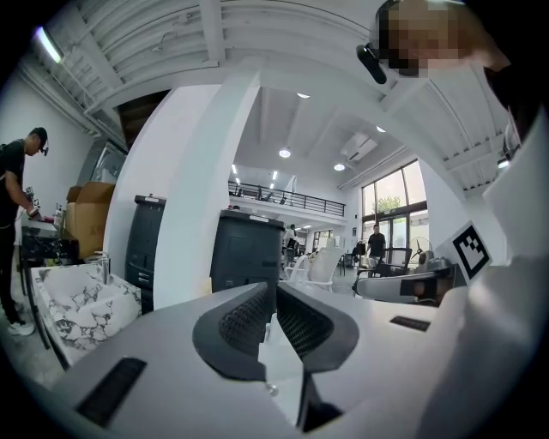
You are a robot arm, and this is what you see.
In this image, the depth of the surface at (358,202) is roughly 6.362 m.
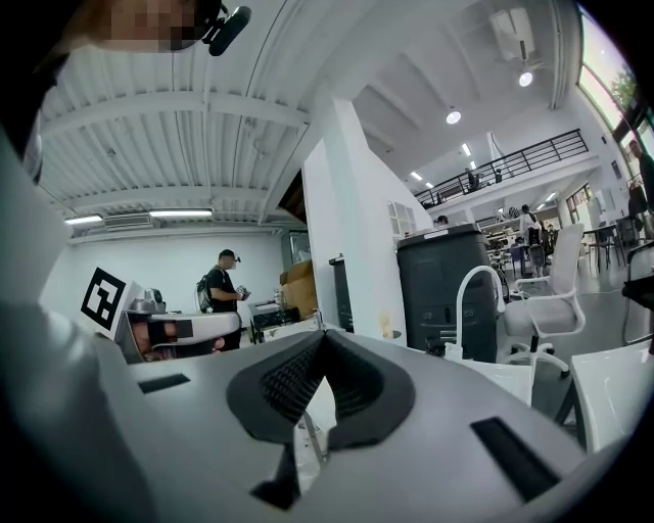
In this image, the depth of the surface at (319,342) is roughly 0.097 m.
